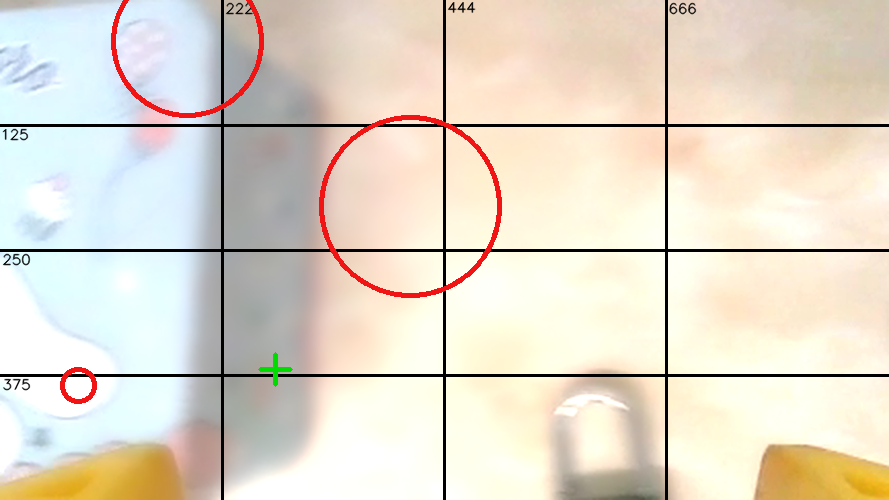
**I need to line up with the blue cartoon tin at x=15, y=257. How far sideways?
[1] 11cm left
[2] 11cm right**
[1]

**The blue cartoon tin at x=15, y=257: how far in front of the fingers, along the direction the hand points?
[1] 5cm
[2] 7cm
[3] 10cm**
[3]

